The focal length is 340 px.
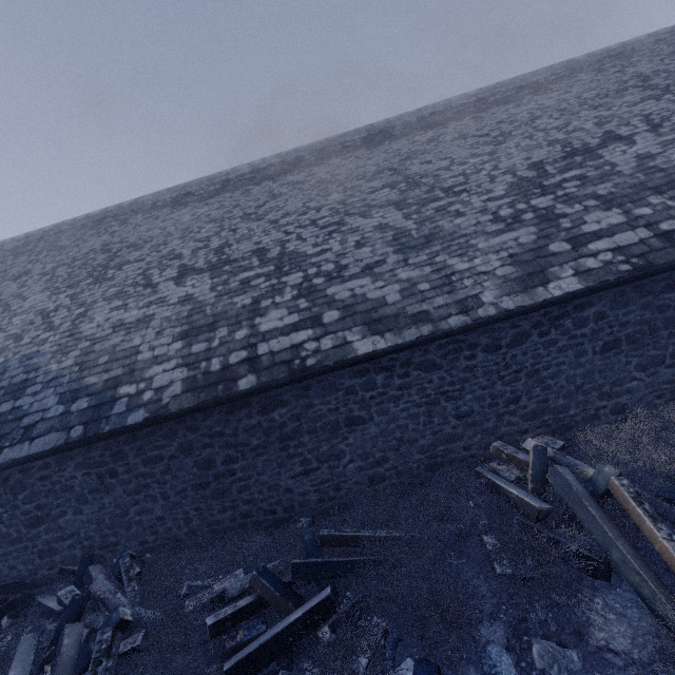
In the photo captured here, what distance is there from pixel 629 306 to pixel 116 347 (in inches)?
389

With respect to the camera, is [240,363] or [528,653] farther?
[240,363]

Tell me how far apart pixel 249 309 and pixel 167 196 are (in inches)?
290

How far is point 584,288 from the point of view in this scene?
5.63 metres

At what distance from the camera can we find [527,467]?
5.42 metres

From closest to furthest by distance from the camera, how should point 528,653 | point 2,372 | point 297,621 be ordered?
point 528,653
point 297,621
point 2,372

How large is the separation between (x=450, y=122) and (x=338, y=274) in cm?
754

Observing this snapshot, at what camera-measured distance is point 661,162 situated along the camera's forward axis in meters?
7.13

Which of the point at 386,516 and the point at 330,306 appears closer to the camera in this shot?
the point at 386,516

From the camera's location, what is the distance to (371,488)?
20.6 ft

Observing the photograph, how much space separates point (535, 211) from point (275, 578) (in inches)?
320

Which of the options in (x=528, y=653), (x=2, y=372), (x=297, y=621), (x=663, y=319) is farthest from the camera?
(x=2, y=372)

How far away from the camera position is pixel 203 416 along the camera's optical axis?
6.08 metres

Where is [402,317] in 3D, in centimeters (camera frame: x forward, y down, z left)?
(606, -35, -117)

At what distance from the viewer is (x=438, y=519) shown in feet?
17.1

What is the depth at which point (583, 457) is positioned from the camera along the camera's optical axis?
5453 millimetres

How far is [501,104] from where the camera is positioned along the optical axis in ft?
35.3

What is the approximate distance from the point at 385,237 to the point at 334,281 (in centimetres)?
171

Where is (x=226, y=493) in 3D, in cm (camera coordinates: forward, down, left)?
(626, 289, 206)

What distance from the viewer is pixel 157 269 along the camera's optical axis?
8.79m

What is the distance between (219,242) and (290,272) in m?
2.82

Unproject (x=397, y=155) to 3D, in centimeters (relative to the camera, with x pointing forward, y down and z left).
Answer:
(1023, -551, -181)

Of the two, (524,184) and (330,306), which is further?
(524,184)
